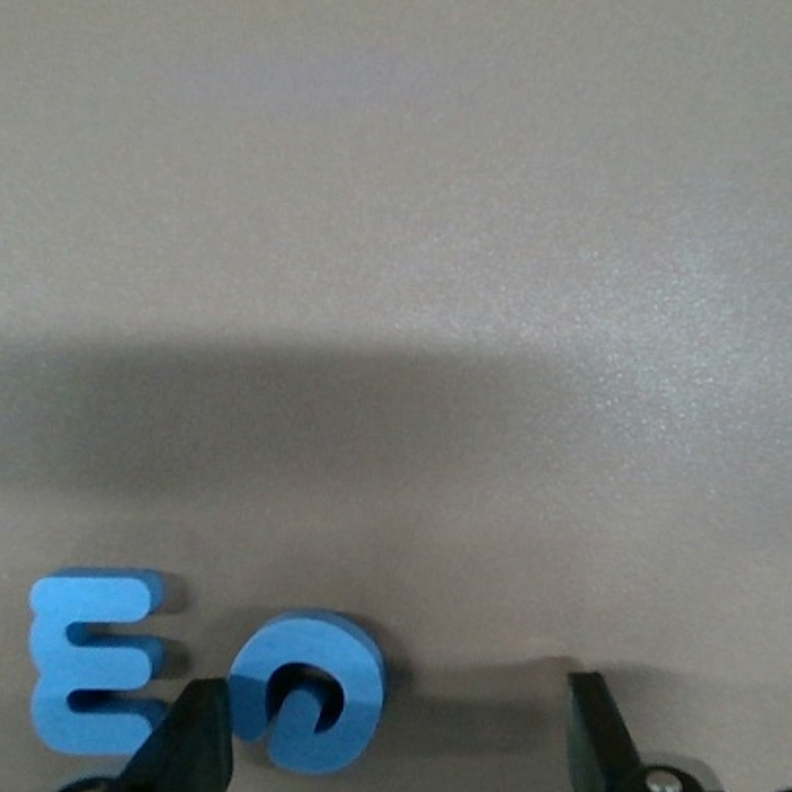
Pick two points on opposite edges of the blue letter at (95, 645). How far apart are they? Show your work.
Physical span ~ 3.8 cm
Edges: (94, 568), (97, 753)
Span in the image = sqrt((97 - 94)**2 + (753 - 568)**2) = 185 px
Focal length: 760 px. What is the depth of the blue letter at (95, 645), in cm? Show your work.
Distance from the camera = focal length * physical span / span in the image = 760 * 3.8 / 185 = 15.6 cm
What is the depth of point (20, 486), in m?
0.154
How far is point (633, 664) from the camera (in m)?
0.157
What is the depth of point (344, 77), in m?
0.150
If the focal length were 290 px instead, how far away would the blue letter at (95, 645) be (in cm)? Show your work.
Distance from the camera = focal length * physical span / span in the image = 290 * 3.8 / 185 = 6.0 cm
